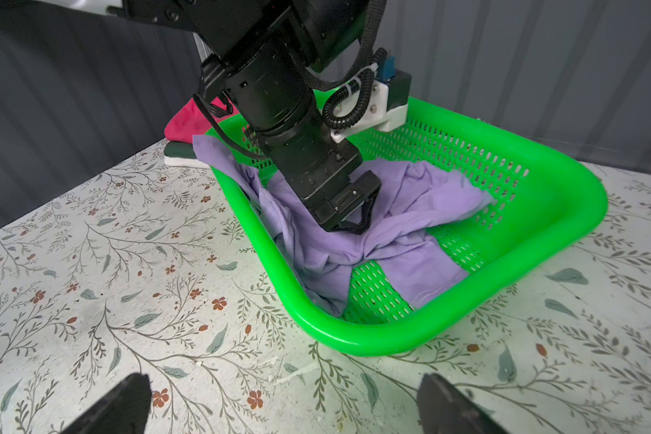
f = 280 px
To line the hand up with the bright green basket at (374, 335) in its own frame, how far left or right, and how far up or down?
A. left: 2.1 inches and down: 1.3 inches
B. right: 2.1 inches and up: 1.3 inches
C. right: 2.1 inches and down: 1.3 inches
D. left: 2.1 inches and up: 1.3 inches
C
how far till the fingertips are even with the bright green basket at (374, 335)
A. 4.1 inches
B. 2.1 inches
B
